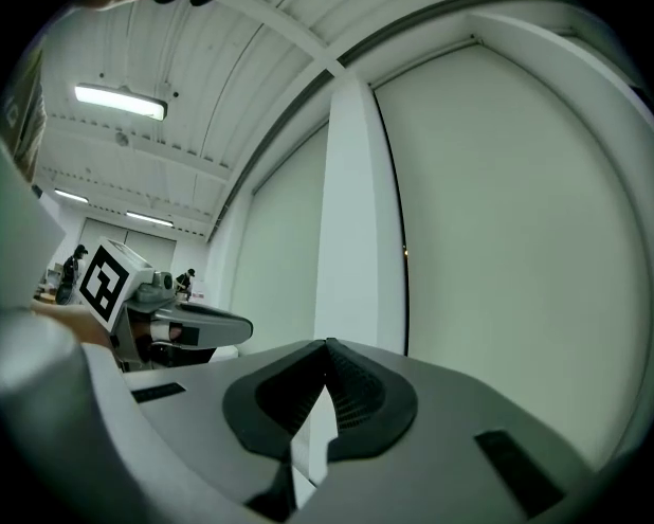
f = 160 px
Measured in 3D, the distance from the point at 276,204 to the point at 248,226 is 70.2 centimetres.
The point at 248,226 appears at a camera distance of 175.1 centimetres.
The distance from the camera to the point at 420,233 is 43.0 centimetres.
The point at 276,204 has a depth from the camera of 126.9 centimetres.
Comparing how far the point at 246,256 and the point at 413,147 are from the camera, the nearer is the point at 413,147.
